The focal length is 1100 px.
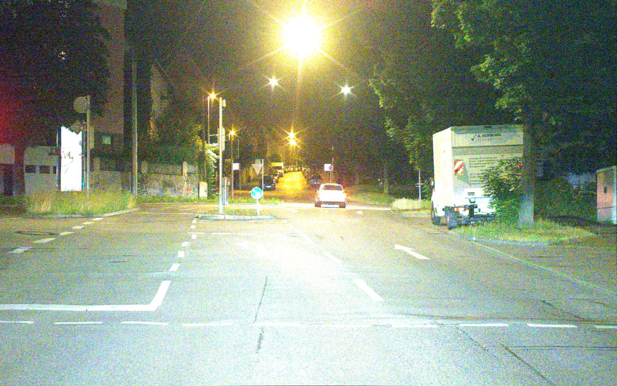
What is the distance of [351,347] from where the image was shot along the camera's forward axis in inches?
398

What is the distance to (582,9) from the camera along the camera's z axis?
25523mm

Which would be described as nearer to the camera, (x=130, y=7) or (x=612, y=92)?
(x=612, y=92)

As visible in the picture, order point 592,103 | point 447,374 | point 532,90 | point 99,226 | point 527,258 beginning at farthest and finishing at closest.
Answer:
point 99,226
point 532,90
point 592,103
point 527,258
point 447,374

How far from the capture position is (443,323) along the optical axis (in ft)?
38.1

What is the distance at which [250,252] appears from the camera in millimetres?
22051

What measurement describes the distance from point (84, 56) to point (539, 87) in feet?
89.7

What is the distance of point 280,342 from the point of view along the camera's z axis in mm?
10364

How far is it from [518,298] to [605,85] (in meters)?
13.8

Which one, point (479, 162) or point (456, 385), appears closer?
point (456, 385)

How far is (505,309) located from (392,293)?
6.67 feet

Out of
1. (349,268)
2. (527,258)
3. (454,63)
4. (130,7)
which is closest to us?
(349,268)

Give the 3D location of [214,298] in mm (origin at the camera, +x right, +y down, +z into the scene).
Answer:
(-1171, 1382, 14051)

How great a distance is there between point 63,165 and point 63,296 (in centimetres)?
5180

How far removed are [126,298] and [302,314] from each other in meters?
2.71

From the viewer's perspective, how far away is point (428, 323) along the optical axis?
38.8 ft

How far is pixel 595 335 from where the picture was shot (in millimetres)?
11043

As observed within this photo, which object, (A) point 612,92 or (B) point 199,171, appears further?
(B) point 199,171

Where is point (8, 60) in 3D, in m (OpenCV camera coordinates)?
(-13.33, -5.70, 49.34)

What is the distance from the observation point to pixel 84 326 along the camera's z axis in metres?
11.4

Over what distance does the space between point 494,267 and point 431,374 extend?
434 inches

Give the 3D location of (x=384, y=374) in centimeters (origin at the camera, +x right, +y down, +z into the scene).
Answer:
(62, 148, 884)

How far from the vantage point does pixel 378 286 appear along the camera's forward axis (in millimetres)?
15853
